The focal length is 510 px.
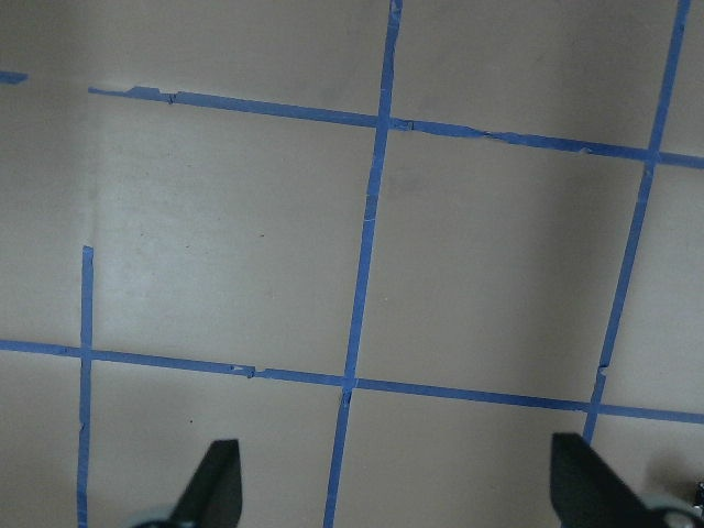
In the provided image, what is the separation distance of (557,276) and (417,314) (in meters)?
0.132

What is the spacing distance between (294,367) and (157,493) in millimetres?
192

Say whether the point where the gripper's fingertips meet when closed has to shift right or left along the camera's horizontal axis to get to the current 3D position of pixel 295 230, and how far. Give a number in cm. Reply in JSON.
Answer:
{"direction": "left", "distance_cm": 6.4}

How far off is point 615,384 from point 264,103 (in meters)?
0.416

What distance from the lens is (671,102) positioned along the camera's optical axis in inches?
17.25

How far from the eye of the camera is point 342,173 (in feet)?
1.467

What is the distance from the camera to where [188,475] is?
50.4 cm

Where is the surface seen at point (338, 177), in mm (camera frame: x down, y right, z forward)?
(-76, -14, 448)

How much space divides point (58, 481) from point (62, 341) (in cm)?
14.8

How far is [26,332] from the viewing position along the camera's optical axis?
0.473 metres

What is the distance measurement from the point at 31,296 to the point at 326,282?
0.884 ft

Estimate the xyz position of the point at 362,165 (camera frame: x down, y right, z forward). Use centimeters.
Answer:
(-8.6, 0.7, 44.6)

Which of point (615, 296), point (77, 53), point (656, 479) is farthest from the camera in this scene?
point (656, 479)

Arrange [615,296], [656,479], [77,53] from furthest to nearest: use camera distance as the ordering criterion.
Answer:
[656,479], [615,296], [77,53]

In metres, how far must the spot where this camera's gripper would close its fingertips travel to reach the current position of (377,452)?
0.365

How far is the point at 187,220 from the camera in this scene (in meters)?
0.454

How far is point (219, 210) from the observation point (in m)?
0.452

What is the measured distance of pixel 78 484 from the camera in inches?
19.88

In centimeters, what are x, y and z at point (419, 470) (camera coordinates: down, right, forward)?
(20.4, 6.5, 50.6)

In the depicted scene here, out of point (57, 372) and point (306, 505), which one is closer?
point (57, 372)

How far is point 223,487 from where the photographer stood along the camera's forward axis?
128mm

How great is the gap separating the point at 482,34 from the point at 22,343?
1.626ft

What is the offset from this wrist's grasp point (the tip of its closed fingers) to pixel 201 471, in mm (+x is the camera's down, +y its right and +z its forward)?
(-7, -49, -35)

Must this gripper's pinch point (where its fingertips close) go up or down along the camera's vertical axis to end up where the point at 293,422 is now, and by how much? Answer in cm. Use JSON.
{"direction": "down", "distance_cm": 9.6}

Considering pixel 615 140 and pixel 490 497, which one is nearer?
pixel 615 140

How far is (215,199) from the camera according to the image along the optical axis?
451mm

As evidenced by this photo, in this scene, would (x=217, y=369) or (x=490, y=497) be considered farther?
(x=490, y=497)
